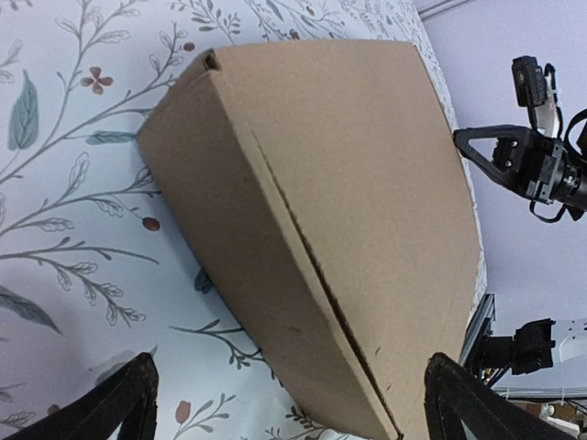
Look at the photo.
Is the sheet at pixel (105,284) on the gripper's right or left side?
left
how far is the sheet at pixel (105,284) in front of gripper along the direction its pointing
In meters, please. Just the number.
0.021
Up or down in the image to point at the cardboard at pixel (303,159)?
up
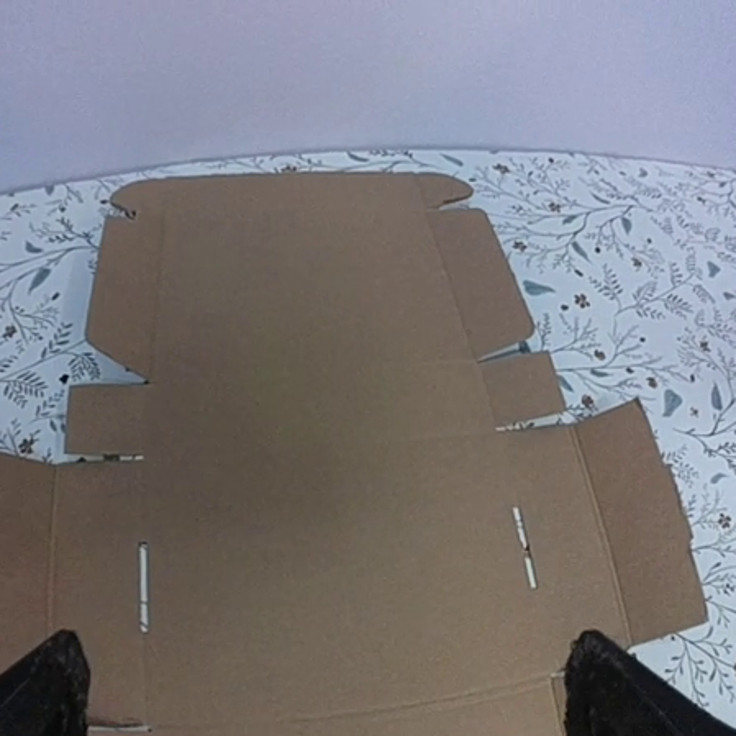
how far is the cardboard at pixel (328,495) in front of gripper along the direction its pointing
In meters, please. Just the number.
0.244
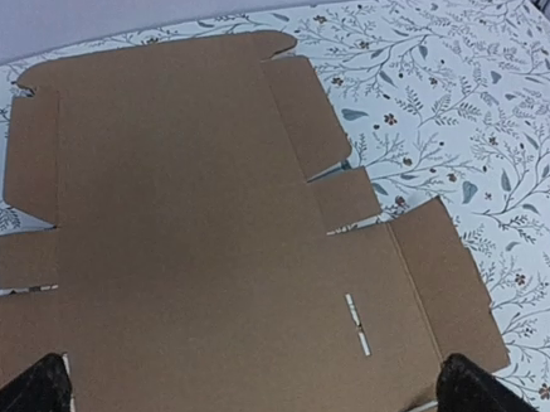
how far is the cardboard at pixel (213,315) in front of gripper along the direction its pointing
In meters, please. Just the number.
0.204
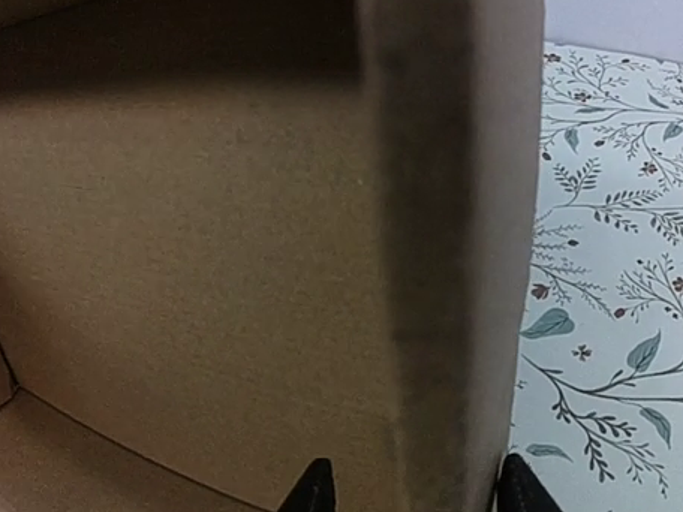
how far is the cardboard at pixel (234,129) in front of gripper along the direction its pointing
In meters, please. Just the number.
0.049
